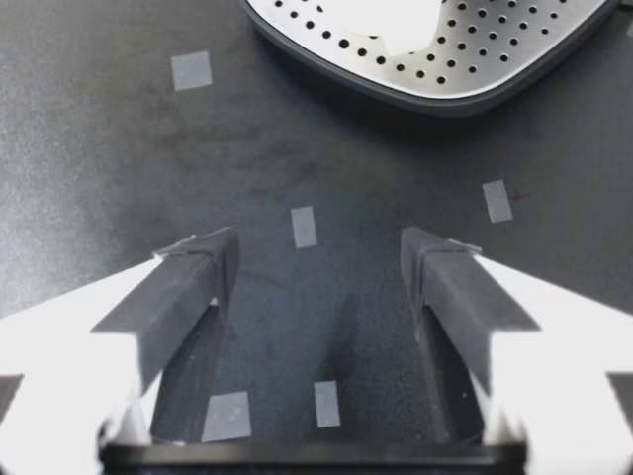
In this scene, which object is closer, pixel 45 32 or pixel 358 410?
pixel 358 410

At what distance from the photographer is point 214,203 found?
0.301m

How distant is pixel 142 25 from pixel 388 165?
14.7 centimetres

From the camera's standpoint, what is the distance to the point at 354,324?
28.3cm

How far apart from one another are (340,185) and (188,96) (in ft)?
0.294

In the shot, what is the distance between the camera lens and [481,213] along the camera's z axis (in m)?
0.290

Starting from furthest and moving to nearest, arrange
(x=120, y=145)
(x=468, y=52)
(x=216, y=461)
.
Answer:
(x=120, y=145), (x=468, y=52), (x=216, y=461)

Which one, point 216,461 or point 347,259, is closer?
point 216,461

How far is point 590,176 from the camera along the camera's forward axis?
28.9 cm

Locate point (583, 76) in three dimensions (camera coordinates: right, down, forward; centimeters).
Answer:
(12.8, -8.1, 29.9)

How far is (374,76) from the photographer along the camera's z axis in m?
0.273

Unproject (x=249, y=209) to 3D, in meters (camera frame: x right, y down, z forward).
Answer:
(-0.030, -0.018, 0.299)

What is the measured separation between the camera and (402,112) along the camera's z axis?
0.998ft

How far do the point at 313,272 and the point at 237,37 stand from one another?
12.8cm

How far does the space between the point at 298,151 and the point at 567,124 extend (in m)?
0.127

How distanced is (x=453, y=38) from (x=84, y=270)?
199 millimetres

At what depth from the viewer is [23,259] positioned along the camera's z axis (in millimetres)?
302

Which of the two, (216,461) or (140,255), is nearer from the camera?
(216,461)

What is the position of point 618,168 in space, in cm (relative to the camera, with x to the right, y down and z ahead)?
(14.0, -3.6, 28.9)

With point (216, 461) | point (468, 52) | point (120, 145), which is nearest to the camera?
point (216, 461)

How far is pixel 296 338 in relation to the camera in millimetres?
284

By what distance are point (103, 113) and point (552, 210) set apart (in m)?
0.222

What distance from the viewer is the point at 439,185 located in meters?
0.295
